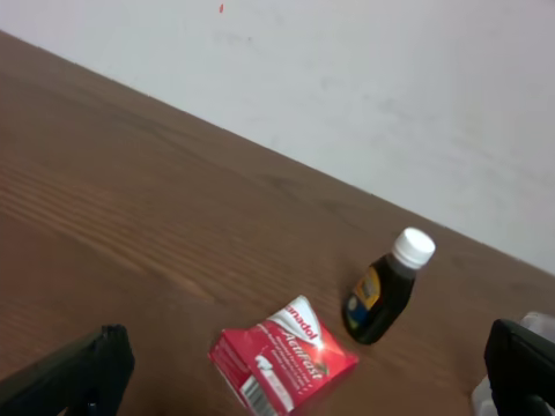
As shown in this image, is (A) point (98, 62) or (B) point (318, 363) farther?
(A) point (98, 62)

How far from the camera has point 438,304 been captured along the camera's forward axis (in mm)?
435

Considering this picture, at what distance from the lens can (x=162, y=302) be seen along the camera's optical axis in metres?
0.303

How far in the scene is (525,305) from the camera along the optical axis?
1.667ft

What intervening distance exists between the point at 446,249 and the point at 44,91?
0.609 meters

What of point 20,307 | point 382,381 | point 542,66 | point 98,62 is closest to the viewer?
point 20,307

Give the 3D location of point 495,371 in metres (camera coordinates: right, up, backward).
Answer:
(0.053, -0.040, -0.088)

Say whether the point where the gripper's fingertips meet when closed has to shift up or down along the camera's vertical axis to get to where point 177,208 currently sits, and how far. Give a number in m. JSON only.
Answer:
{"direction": "up", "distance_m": 0.033}

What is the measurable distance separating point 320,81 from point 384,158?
15.7 centimetres

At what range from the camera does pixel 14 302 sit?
0.858 feet

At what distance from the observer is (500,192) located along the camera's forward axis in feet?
1.907

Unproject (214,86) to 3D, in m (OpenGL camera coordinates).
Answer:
(-0.097, 0.189, -0.589)

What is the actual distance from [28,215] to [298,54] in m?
0.397

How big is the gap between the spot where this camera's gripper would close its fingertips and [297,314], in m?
0.202

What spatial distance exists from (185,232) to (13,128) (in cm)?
22.5

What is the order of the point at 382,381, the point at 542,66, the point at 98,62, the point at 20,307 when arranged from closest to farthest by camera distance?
the point at 20,307 → the point at 382,381 → the point at 542,66 → the point at 98,62

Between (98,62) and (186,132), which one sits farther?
(98,62)

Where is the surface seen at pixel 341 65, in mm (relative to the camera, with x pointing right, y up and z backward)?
(94, 207, -539)

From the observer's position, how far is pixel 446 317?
422 mm

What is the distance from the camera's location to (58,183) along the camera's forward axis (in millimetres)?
374

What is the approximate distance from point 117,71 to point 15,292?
44.6cm

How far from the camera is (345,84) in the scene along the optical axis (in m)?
0.551

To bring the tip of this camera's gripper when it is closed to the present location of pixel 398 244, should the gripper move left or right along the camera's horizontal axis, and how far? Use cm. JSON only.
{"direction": "right", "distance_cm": 9.5}

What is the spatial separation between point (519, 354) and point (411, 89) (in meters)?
0.521

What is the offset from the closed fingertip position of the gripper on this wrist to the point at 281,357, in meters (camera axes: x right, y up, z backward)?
(-0.002, -0.067, -0.159)

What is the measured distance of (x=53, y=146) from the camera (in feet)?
1.379

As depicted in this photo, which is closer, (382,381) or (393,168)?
(382,381)
